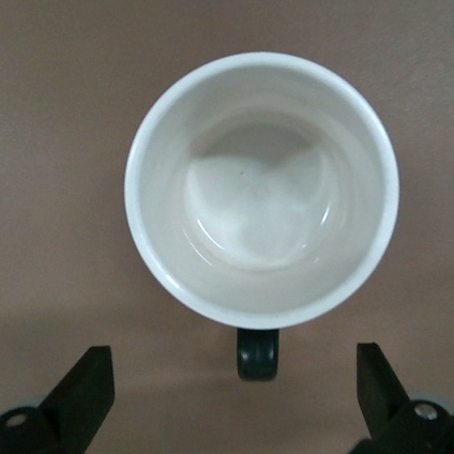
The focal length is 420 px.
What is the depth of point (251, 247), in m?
0.223
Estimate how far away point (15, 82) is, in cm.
23.5
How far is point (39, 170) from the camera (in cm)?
23.4
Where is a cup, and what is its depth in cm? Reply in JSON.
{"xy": [261, 176], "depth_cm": 22.5}
